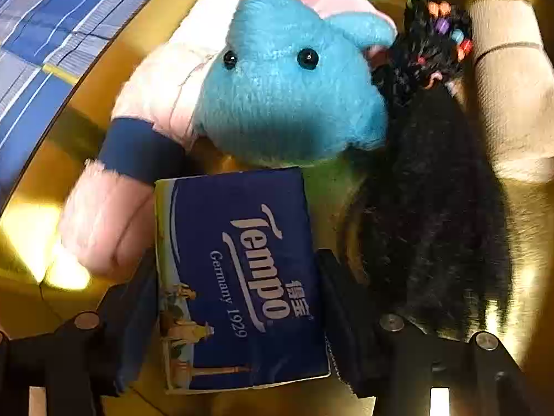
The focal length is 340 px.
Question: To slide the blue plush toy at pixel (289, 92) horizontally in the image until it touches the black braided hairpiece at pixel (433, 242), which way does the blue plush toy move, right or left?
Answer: right

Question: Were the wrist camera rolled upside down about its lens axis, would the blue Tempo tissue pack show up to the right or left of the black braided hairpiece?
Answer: right

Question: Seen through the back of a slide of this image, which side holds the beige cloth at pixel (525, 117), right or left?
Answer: left

